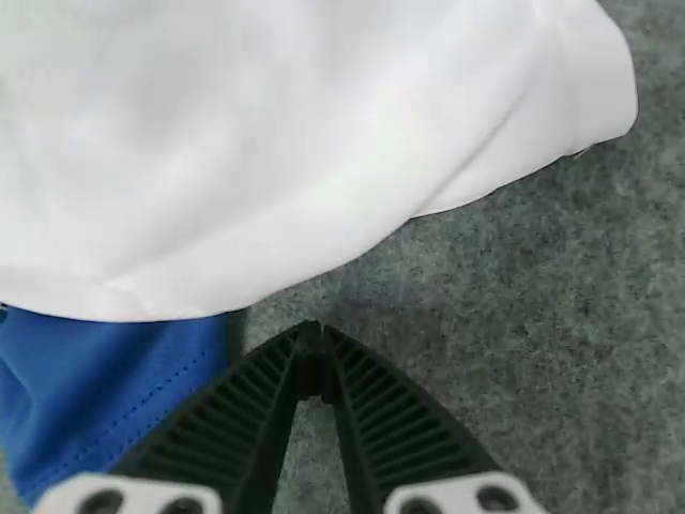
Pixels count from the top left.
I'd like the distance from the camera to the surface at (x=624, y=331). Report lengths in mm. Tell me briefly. The range from the camera to the surface at (x=624, y=331) is 141 millimeters.
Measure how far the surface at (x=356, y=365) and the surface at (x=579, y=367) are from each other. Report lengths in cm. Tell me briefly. The straight-line distance between the surface at (x=356, y=365) and the surface at (x=579, y=367) is 7.3 centimeters.
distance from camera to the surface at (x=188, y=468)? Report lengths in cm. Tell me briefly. The estimated depth of the surface at (x=188, y=468) from the camera is 7.9 centimeters.
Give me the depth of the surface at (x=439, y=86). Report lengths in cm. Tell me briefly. The surface at (x=439, y=86) appears at a camera distance of 12.3 centimeters.
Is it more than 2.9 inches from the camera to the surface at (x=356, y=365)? Yes.
